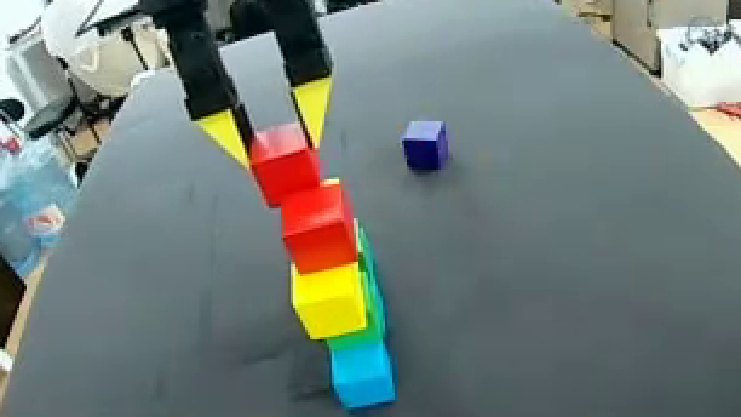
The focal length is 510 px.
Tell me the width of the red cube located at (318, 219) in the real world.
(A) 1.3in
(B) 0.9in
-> A
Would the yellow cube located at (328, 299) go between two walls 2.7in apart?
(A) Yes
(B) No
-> A
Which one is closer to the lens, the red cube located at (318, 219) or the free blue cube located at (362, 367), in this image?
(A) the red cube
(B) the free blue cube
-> A
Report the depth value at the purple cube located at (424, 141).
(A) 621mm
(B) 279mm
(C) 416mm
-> C
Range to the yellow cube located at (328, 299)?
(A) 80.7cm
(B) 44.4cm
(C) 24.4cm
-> C
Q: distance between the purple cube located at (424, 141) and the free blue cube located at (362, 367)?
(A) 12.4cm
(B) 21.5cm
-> B
